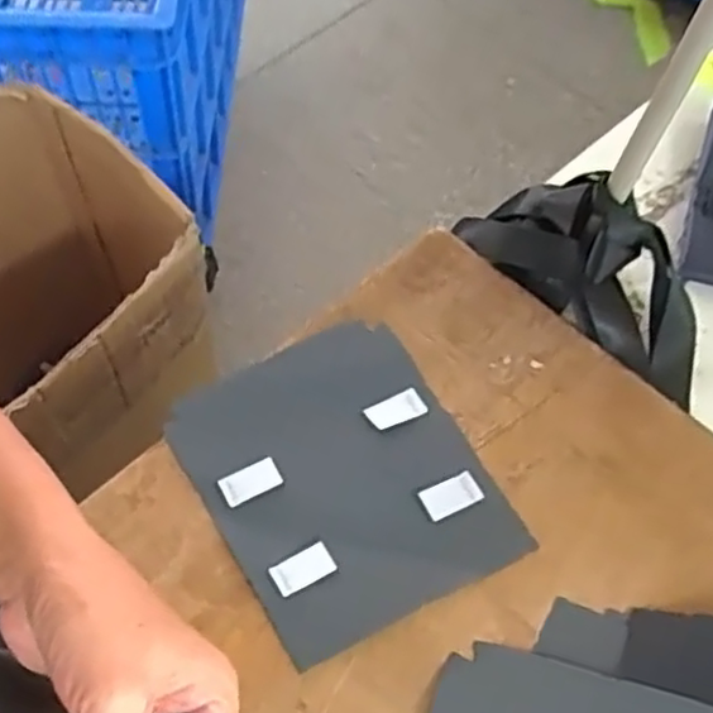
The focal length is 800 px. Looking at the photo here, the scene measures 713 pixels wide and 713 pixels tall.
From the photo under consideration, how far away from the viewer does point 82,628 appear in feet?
0.774

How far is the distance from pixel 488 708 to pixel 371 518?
127 millimetres

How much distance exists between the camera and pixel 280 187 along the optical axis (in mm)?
1867

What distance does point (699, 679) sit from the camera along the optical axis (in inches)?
17.00

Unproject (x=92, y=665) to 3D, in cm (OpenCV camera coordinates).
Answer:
(-8.1, 9.4, 22.9)

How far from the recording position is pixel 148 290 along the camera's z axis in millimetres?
812

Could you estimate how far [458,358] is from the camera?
0.560m

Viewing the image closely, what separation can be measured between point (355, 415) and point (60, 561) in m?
0.287

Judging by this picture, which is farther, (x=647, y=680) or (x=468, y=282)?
(x=468, y=282)

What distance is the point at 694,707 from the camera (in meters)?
0.423

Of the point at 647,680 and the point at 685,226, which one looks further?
the point at 685,226

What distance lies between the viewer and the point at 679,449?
528 millimetres

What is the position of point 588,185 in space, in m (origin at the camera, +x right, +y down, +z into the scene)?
(0.150, -0.108, 0.573)

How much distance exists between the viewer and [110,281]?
3.864 ft

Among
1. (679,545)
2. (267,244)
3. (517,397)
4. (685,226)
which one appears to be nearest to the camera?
(679,545)

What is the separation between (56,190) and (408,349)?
0.706m

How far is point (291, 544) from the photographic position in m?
0.471

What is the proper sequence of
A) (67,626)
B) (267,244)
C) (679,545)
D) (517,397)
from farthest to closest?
(267,244) → (517,397) → (679,545) → (67,626)

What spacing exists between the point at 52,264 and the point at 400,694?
3.084 feet

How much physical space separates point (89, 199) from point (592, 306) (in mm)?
750

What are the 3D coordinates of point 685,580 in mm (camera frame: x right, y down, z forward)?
(190, 132, 474)

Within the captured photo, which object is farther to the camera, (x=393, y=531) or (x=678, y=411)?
(x=678, y=411)

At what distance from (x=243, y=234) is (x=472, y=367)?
127.1cm
